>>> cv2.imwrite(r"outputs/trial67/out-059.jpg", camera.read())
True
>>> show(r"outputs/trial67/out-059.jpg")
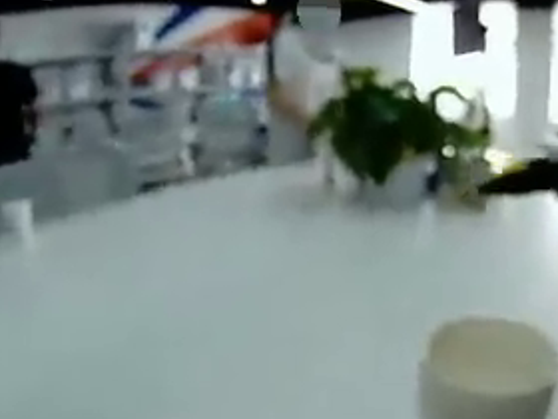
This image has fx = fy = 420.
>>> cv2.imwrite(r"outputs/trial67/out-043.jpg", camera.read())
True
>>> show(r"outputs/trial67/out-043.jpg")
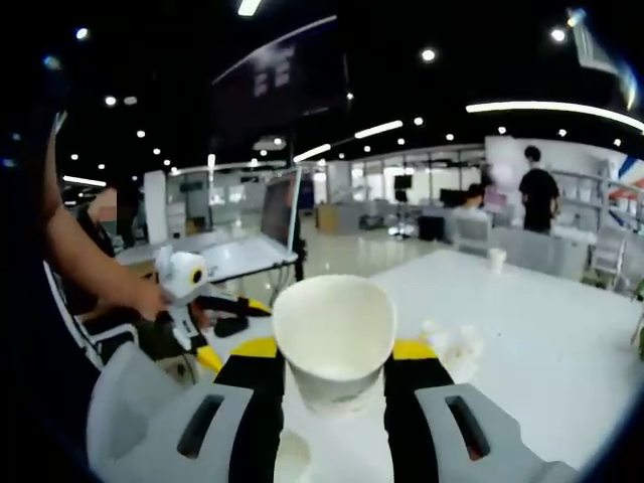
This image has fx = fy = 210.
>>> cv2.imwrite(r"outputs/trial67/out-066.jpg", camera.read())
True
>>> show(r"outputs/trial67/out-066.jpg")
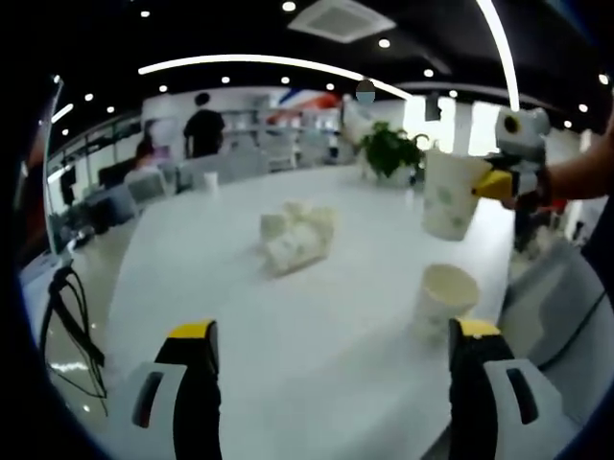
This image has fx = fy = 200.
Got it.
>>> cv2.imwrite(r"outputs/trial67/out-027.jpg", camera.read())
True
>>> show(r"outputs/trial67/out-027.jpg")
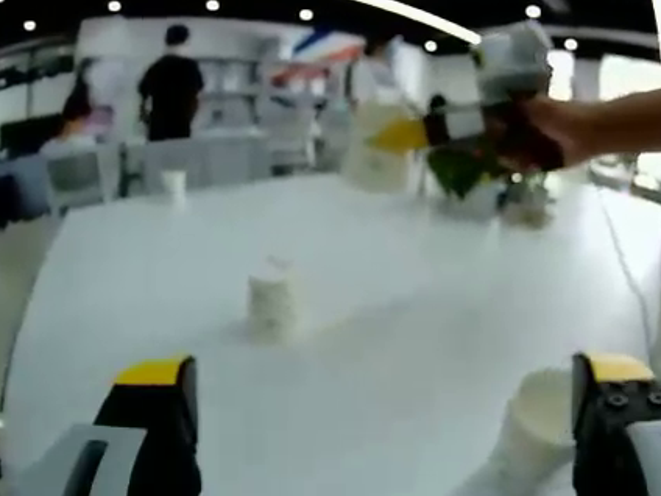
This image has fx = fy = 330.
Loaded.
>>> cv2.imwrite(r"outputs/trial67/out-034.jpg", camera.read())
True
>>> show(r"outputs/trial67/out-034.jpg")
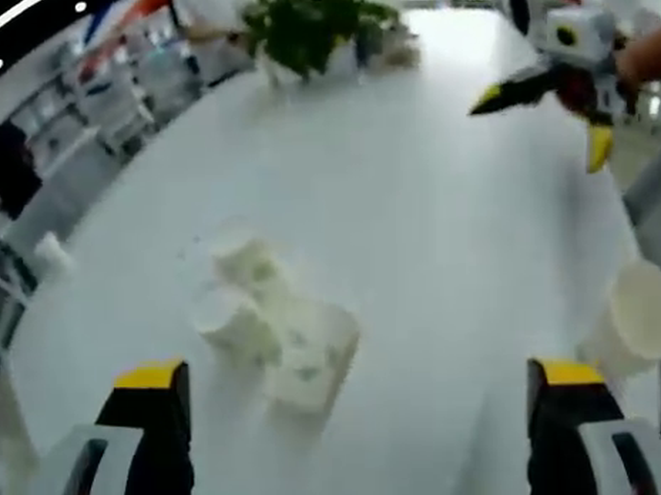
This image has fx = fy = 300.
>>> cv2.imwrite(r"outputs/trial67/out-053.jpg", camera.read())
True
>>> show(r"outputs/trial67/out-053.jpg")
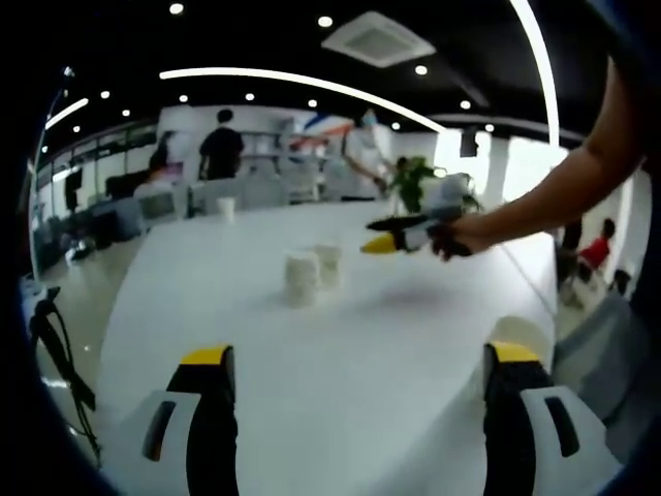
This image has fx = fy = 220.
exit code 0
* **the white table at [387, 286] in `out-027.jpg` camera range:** 51.8 cm
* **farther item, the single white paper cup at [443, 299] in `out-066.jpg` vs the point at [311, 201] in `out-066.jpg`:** the point at [311, 201] in `out-066.jpg`
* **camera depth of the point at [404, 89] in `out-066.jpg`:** 421.4 cm
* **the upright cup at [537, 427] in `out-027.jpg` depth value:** 15.2 cm
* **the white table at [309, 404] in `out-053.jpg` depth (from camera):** 18.9 cm
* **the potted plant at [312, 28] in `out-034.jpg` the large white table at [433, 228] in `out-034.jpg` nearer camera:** the large white table
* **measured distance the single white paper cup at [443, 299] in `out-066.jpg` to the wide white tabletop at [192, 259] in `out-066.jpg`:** 44.9 cm
